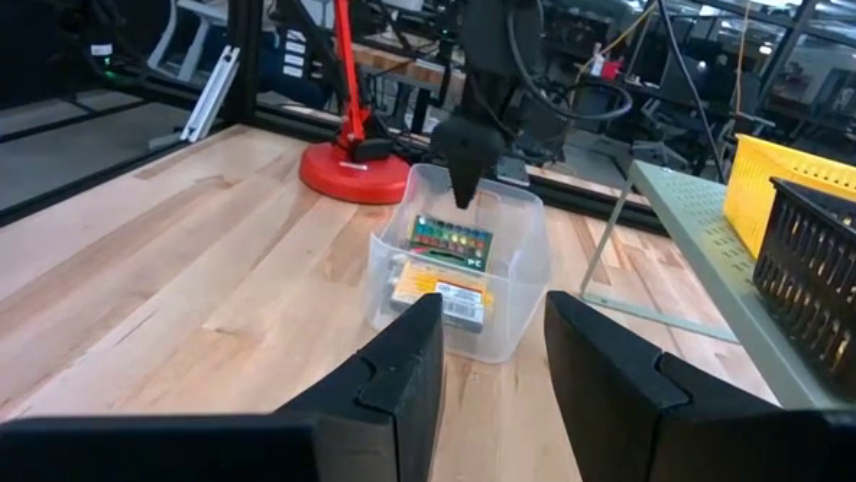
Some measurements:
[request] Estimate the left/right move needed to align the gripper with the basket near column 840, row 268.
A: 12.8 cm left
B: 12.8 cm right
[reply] B
